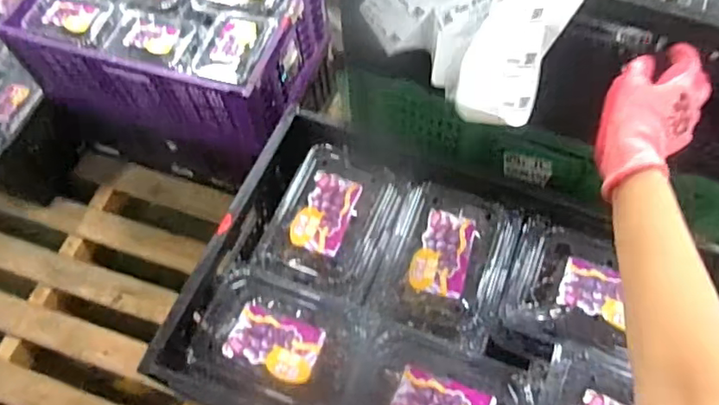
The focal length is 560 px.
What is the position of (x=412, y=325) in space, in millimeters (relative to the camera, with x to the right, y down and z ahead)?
(69, 160, 720)

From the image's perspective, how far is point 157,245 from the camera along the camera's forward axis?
60.11 inches

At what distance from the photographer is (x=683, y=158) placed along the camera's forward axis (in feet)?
2.271

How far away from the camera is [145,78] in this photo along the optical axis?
1.192m

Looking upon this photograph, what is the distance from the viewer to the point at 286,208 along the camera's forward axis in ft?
2.448

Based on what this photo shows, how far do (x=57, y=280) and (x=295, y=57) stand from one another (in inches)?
32.74

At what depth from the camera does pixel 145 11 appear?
4.186 feet

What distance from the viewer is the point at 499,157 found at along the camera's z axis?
86.0 cm

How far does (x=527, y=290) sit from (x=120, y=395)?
3.307 ft

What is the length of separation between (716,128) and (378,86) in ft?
1.497

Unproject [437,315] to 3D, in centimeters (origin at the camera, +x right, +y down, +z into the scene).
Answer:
(9.9, 14.2, 70.0)

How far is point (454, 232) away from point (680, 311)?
36.2cm

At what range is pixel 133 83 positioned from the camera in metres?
1.214

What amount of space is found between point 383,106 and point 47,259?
1.064 metres

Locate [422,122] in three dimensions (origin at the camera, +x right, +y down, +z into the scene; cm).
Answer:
(9.8, -12.4, 88.2)

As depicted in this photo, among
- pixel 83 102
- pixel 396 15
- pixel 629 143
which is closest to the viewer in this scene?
pixel 629 143

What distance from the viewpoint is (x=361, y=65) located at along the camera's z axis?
2.857 ft

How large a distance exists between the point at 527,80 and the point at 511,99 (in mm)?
24

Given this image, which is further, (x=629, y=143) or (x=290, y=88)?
(x=290, y=88)

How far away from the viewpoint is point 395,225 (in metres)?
0.735

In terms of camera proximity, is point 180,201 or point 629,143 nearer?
point 629,143

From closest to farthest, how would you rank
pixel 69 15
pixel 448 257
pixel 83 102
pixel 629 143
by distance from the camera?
pixel 629 143
pixel 448 257
pixel 69 15
pixel 83 102

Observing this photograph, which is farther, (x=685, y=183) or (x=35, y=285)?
(x=35, y=285)
